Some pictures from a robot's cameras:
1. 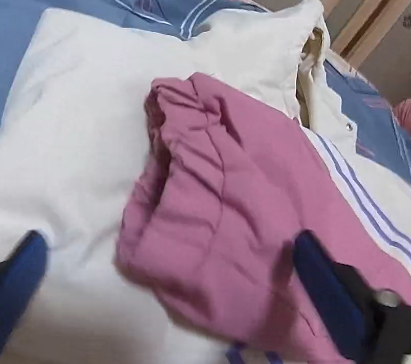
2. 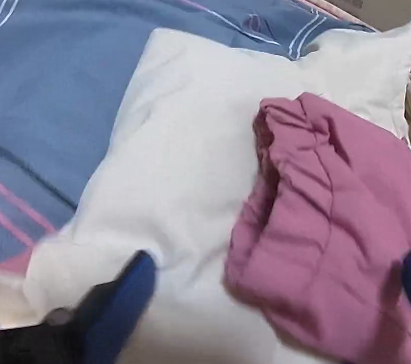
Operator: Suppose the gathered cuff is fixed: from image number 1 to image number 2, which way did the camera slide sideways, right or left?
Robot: left
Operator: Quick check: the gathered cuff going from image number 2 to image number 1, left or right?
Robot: left
